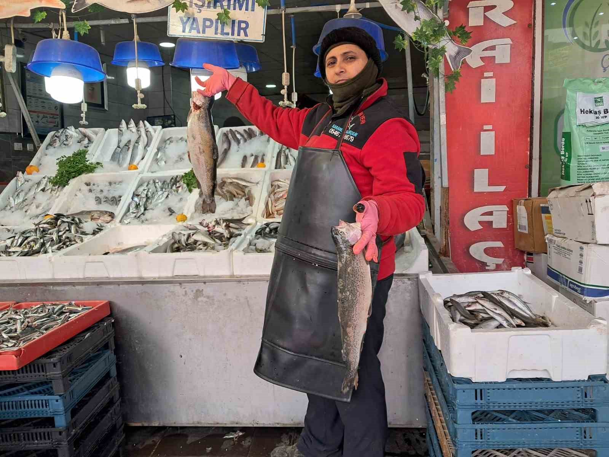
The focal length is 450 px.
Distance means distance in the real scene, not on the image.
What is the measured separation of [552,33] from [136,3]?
11.5 feet

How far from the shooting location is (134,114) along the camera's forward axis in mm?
12297

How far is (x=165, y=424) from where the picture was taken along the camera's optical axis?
10.8 feet

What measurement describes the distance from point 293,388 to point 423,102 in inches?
624

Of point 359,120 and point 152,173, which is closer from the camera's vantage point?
point 359,120

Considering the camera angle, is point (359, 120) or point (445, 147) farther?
point (445, 147)

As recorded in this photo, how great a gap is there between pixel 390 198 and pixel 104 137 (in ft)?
15.8

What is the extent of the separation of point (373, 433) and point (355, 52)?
1.92m

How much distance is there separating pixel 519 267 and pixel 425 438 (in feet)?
4.47

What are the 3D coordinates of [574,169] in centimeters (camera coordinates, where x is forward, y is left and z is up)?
(335, -203, 45)

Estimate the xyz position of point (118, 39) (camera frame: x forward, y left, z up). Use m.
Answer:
(9.39, 3.93, 3.98)

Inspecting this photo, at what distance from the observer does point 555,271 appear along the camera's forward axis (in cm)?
318

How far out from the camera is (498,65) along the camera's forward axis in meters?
3.85

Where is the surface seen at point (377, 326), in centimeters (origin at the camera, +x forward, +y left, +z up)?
(234, -38, -52)

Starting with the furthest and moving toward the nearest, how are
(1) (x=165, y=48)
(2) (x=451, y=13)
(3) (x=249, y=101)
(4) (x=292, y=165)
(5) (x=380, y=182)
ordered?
1. (1) (x=165, y=48)
2. (4) (x=292, y=165)
3. (2) (x=451, y=13)
4. (3) (x=249, y=101)
5. (5) (x=380, y=182)

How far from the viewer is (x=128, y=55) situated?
479 centimetres

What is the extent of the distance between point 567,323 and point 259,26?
2606mm

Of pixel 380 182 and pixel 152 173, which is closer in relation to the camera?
pixel 380 182

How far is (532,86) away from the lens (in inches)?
151

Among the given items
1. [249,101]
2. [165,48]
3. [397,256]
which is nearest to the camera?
[249,101]

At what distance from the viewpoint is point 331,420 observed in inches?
98.9

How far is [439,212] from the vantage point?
4207 millimetres

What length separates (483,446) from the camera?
1966mm
